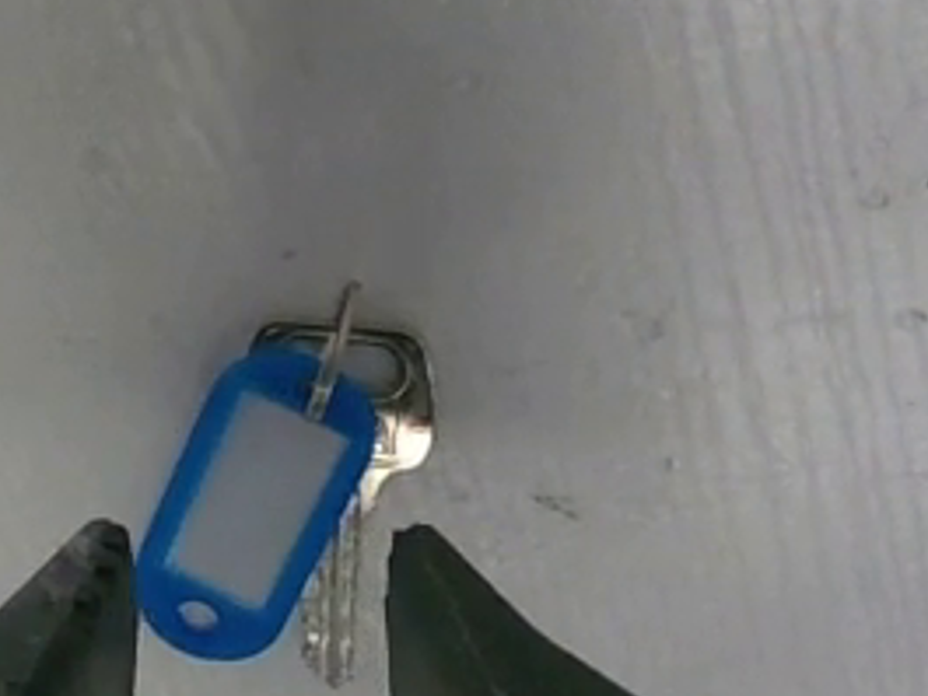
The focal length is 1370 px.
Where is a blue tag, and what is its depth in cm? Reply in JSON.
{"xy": [264, 480], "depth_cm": 17.9}
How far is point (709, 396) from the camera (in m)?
0.168
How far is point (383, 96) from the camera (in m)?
0.160
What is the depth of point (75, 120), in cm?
16.7
